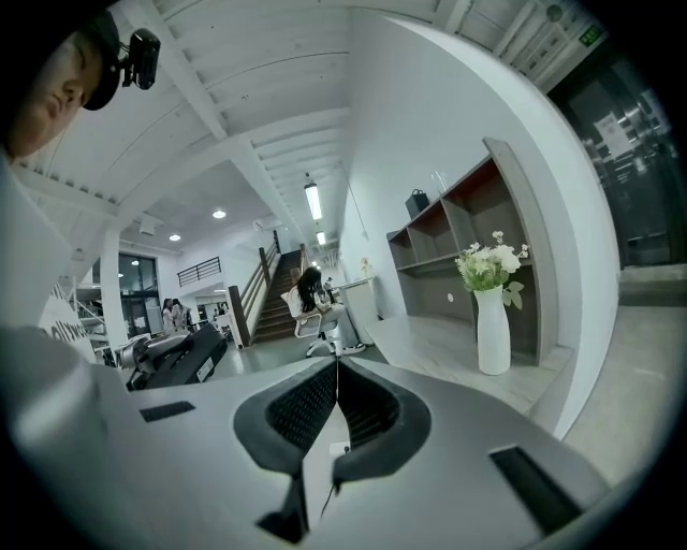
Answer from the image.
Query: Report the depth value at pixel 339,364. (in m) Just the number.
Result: 0.098
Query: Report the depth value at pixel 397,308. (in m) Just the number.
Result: 1.677
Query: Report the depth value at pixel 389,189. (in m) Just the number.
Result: 1.128
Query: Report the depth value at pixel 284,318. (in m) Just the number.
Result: 3.223
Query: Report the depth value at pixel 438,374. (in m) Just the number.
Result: 0.402
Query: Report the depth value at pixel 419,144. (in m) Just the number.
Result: 0.635
